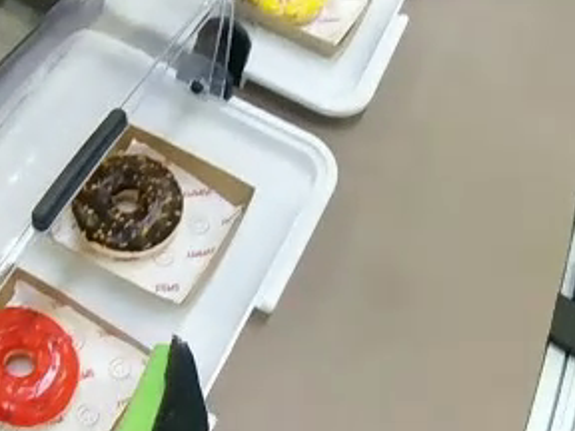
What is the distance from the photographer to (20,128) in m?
0.535

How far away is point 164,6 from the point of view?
1.776ft

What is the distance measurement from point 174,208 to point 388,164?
0.227m

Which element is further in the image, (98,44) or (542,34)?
(542,34)

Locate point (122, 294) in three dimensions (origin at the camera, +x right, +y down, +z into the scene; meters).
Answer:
(-0.135, 0.066, 0.587)

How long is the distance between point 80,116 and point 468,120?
0.426m

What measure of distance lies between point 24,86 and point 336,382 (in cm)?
34.6

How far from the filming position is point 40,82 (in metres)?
0.541

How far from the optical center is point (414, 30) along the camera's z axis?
0.816 metres

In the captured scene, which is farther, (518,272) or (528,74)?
(528,74)

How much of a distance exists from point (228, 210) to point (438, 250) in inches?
7.93

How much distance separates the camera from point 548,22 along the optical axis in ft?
2.900

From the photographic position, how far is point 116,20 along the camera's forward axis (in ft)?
1.762

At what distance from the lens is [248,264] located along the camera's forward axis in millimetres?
623

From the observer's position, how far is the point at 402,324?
0.634m

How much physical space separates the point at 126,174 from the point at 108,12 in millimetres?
143

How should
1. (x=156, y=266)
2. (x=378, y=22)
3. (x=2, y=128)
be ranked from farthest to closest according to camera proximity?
(x=378, y=22) > (x=156, y=266) > (x=2, y=128)

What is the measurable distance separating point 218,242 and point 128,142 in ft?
0.409

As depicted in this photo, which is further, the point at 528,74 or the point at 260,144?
the point at 528,74

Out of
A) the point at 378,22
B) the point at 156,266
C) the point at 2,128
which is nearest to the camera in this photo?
the point at 2,128

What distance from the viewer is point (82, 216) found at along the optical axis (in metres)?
0.588

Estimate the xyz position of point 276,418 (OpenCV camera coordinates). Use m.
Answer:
(-0.010, 0.164, 0.570)

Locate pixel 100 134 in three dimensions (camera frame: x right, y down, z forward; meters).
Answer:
(-0.112, -0.046, 0.421)
